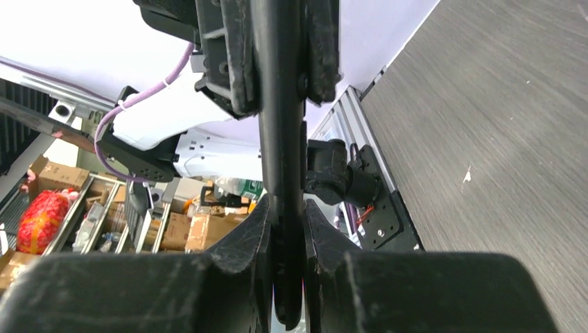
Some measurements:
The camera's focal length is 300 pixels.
Given the spot at pixel (460, 255) and the spot at pixel (252, 23), the farther one from the lens is the spot at pixel (252, 23).
Seen from the camera, the spot at pixel (534, 31) lies at a depth of 359 mm.
From the lens, the spot at pixel (272, 224) is about 101 mm away.
The spot at pixel (399, 121) is at a depth of 530 mm.
The direct distance between the spot at pixel (399, 121) and the spot at pixel (252, 23) works out to 497 mm.
In this photo, of the spot at pixel (547, 158) and the spot at pixel (175, 34), the more distant one is the spot at pixel (547, 158).
